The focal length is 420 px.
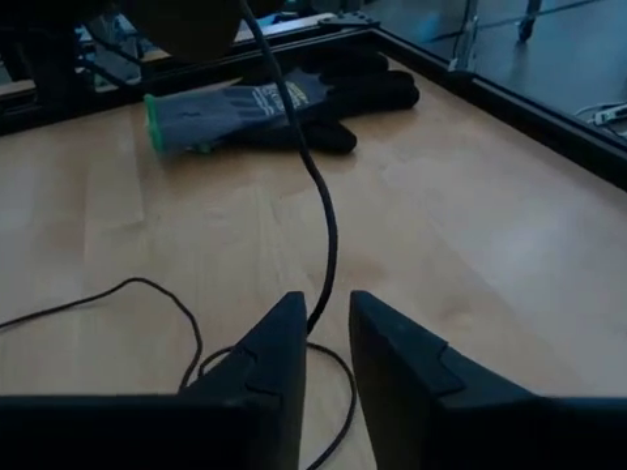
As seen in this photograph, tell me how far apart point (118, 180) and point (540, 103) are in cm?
34.5

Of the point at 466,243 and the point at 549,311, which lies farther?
the point at 466,243

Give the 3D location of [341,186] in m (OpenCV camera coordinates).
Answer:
(0.020, -0.036, 0.314)

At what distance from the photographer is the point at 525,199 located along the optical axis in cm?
28.8

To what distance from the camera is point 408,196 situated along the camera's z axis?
299 mm

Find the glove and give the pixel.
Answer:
(272, 106)

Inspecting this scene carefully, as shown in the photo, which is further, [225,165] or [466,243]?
[225,165]

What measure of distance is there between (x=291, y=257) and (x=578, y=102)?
85.67 inches

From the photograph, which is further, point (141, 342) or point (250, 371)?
point (141, 342)

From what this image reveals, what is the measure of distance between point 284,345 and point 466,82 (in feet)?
1.26

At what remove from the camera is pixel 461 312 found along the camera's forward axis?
0.22 m

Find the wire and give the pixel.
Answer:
(331, 225)

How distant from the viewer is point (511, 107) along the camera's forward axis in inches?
14.01

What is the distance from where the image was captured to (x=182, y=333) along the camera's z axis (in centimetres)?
22.3

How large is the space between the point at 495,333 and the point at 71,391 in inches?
8.29

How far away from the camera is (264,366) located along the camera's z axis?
65 millimetres

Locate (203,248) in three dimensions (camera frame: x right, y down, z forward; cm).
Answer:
(-7.2, 0.9, 27.2)

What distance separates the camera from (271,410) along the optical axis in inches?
1.69

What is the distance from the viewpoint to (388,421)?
76 mm
